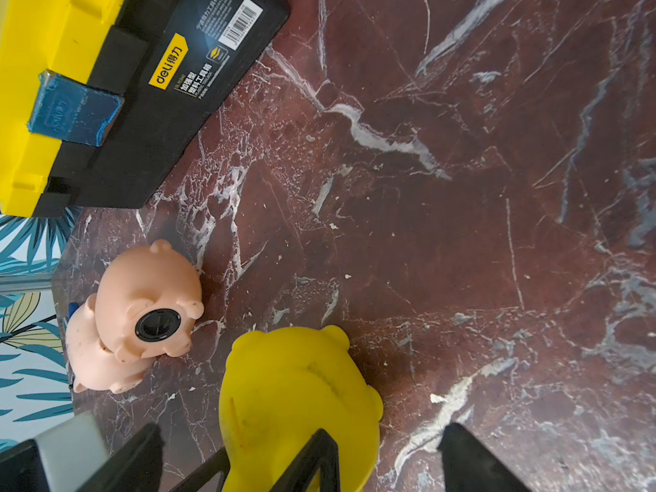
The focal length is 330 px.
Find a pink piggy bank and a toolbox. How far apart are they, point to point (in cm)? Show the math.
Pink piggy bank: pixel (100, 372), depth ≈ 38.7 cm
Toolbox: pixel (107, 58), depth ≈ 24.9 cm
Difference across the image ≈ 28.6 cm
Depth difference = 38.7 - 24.9 = 13.8 cm
Total distance = √(difference across the image² + depth difference²) = √(28.6² + 13.8²) = 31.8 cm
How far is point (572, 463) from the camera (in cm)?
17.6
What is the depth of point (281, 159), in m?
0.306
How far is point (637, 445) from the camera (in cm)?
16.0
